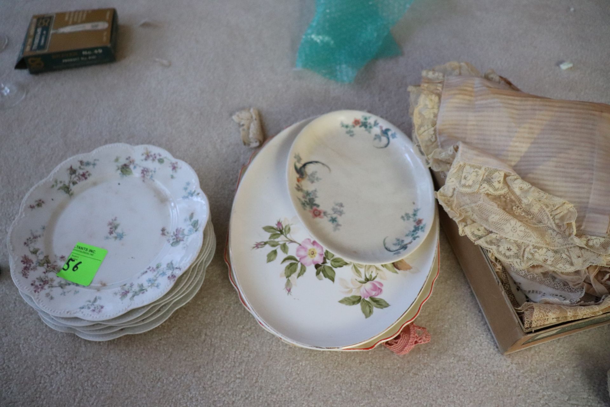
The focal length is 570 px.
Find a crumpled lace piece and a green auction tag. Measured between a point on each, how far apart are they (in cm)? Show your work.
Crumpled lace piece: at (408, 339), depth ≈ 61.2 cm
Green auction tag: at (83, 263), depth ≈ 60.7 cm
Offset in the image plane ≈ 35.7 cm
Depth offset = 61.2 − 60.7 = 0.5 cm
Straight-line distance = √(offset in the image plane² + depth offset²) = √(35.7² + 0.5²) = 35.7 cm
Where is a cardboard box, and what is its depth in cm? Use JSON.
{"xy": [69, 40], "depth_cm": 81.3}
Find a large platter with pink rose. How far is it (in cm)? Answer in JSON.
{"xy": [314, 270], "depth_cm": 62.5}
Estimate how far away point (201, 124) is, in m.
0.791
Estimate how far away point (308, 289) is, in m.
0.614
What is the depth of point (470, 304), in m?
0.668
